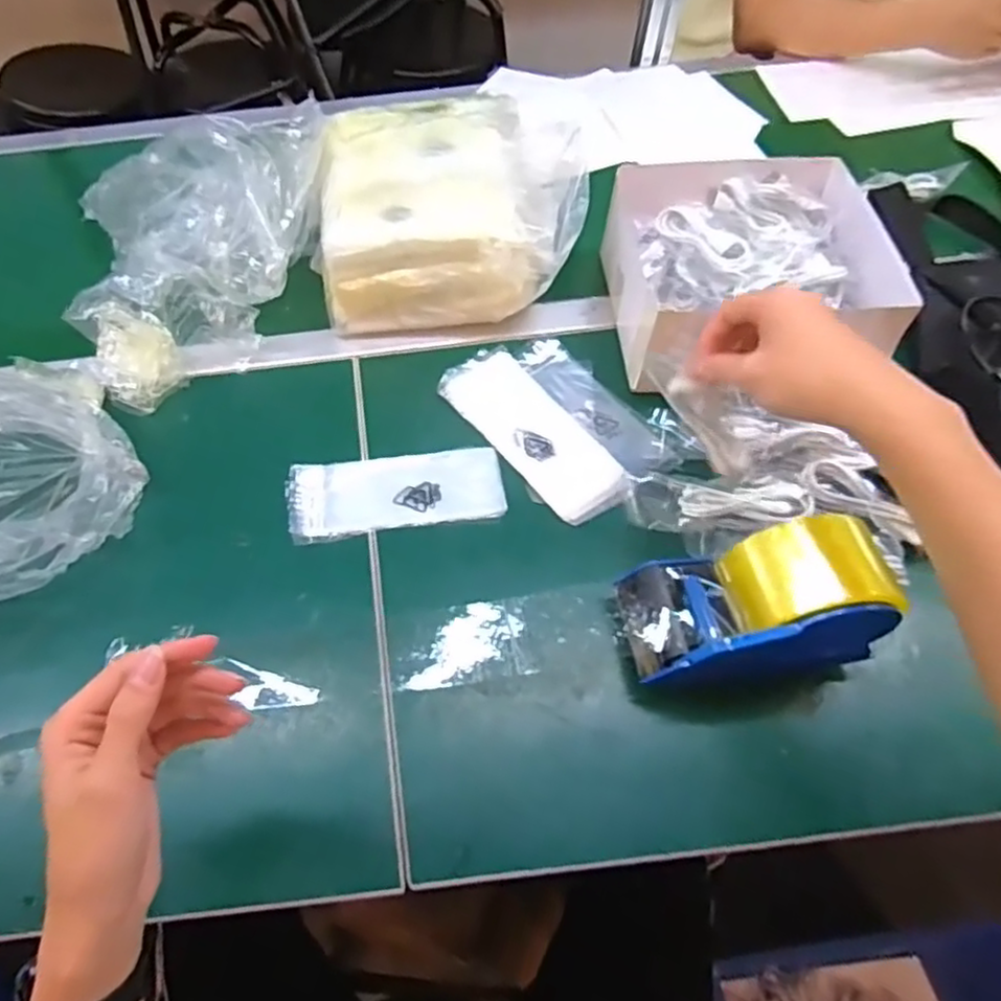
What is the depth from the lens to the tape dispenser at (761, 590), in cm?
45.9
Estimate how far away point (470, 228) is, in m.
0.630
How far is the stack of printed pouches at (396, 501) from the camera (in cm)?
58.5
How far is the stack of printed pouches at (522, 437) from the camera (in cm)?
60.9
